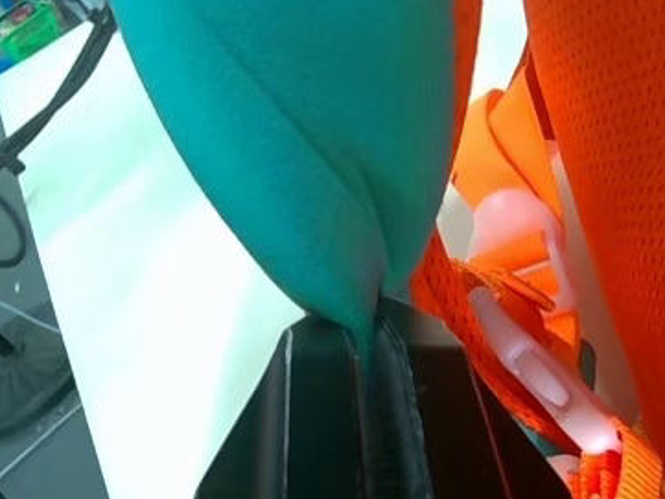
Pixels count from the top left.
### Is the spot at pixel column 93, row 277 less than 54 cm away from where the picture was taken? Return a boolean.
True

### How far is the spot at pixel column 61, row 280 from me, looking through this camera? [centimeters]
36.6 cm

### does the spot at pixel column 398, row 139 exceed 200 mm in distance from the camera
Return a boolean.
False

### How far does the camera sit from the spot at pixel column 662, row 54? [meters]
0.124 m

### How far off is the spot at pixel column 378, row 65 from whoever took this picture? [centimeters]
7.9 cm

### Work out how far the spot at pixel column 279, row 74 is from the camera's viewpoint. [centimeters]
7.9 cm

